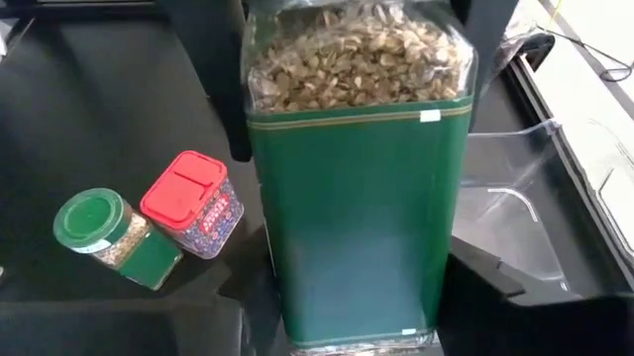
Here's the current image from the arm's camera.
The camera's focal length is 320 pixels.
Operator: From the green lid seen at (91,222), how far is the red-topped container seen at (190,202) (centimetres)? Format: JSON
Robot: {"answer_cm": 6.7}
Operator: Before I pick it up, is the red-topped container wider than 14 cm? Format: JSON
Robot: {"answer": false}
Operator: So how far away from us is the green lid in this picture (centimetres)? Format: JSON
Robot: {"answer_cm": 22.1}
